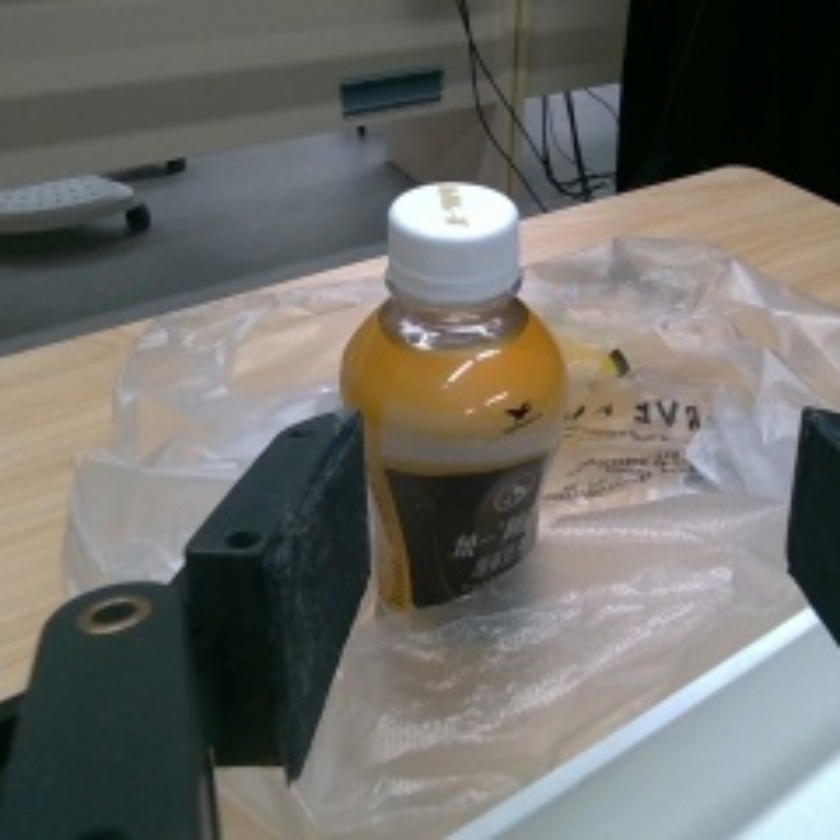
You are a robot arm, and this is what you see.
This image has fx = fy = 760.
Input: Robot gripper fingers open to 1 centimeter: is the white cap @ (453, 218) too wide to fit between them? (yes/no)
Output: yes
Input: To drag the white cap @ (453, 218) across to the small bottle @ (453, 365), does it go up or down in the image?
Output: down
